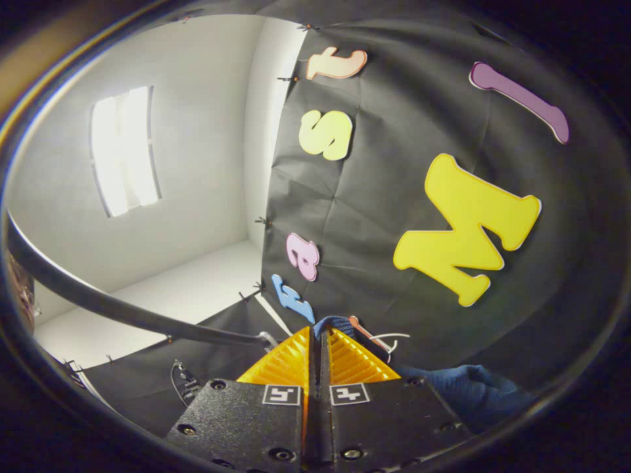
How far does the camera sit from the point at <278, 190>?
The camera depth at the point at <278, 190> is 99.4 cm.
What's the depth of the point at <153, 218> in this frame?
The estimated depth of the point at <153, 218> from the camera is 169.2 cm.
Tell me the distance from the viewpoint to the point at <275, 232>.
Measured from the camera, the point at <275, 232> is 107.0 cm away.
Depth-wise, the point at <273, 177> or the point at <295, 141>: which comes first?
Checking the point at <273, 177> against the point at <295, 141>, the one with less depth is the point at <295, 141>.
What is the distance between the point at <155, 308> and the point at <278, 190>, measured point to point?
From the point at <155, 308> to the point at <278, 190> it is 201.3 cm.
